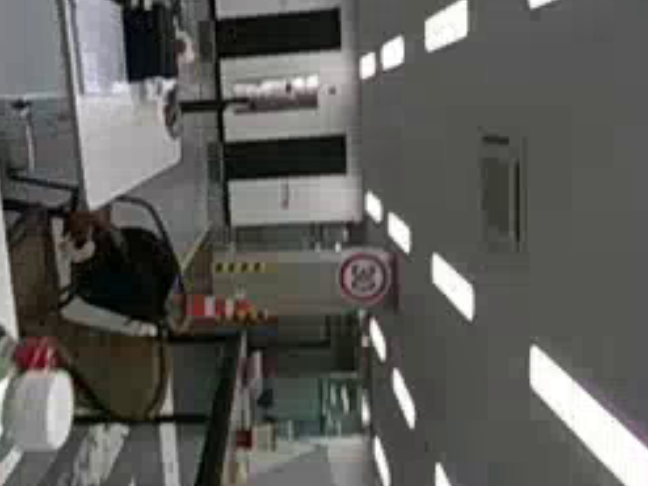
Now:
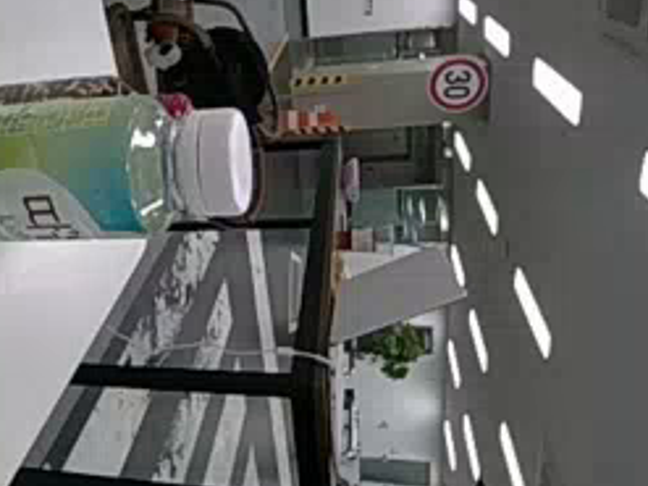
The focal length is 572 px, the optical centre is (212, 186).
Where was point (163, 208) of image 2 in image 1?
[2, 443]
